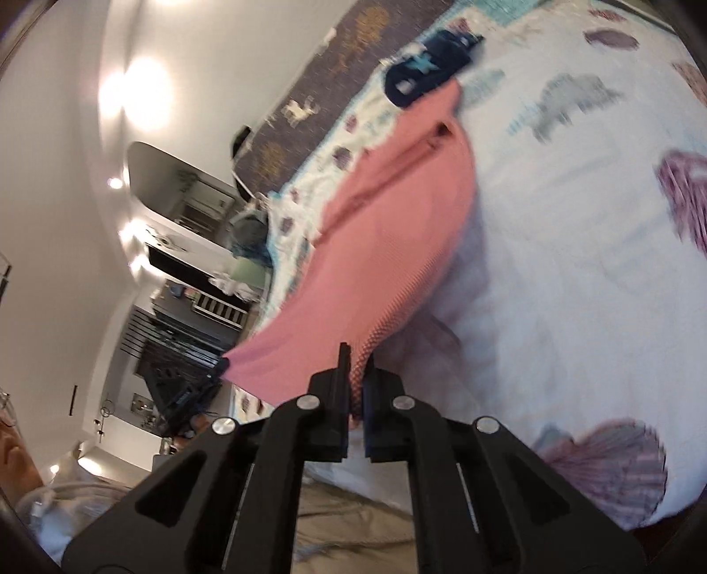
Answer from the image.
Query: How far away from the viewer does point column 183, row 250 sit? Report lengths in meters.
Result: 3.26
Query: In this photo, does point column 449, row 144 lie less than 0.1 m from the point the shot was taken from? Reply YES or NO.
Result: NO
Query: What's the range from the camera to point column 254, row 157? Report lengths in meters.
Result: 1.54
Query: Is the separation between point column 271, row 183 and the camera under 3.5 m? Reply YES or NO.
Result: YES
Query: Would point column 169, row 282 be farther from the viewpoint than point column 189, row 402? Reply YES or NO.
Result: YES
